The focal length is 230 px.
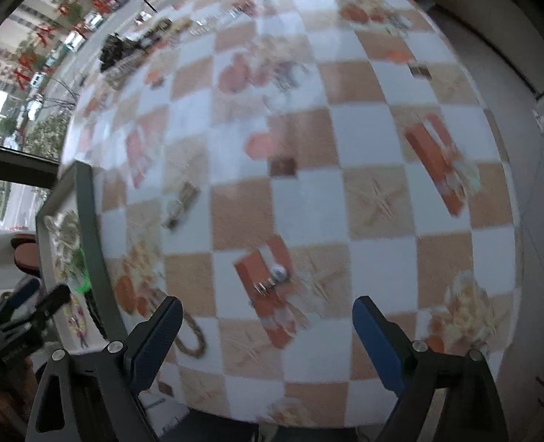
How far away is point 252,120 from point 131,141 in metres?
0.182

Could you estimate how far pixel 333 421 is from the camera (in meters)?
0.161

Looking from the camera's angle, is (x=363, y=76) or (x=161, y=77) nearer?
(x=363, y=76)

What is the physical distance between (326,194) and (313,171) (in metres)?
0.024

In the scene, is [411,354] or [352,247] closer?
[411,354]

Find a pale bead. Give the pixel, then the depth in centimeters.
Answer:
(274, 277), 19.6 centimeters

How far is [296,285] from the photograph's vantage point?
0.629 feet

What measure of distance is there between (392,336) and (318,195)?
0.142 meters

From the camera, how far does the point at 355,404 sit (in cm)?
16.0

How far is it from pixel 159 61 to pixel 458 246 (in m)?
0.477

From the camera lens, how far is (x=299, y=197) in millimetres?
200

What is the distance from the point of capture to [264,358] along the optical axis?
0.622 ft

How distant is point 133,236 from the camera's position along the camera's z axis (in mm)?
243

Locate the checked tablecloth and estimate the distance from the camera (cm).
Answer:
[368, 214], 18.4 cm

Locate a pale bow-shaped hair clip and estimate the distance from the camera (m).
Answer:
(180, 205), 0.228 m

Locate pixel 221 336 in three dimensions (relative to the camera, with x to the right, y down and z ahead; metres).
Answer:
(-0.050, 0.114, 0.203)

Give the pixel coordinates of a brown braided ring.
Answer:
[193,337]

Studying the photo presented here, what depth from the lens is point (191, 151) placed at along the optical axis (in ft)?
0.766

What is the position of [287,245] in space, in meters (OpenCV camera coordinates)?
(0.013, 0.021, 0.198)

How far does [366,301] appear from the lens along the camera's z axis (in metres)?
0.095

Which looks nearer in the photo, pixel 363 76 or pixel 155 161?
pixel 363 76
